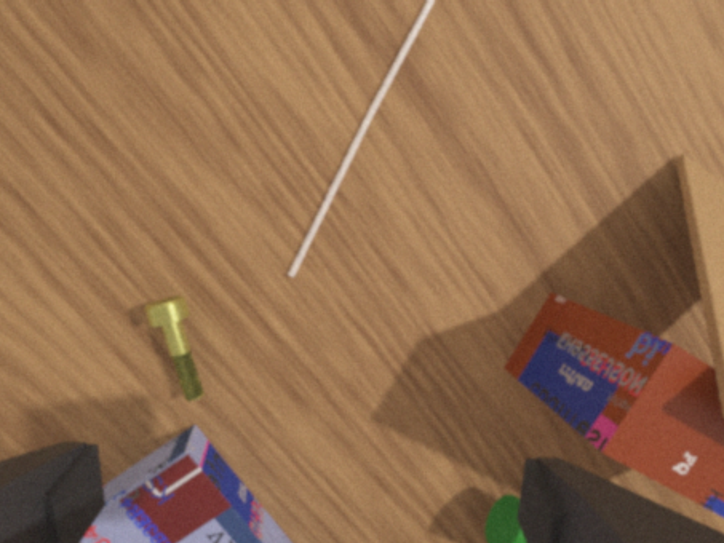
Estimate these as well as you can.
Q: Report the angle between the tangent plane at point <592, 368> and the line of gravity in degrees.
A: 0
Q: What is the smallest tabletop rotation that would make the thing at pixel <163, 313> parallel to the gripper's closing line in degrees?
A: 75
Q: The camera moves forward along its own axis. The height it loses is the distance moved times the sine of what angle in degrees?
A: 78
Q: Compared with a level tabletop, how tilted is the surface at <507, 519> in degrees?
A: 90
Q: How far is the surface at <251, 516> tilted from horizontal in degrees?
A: 89
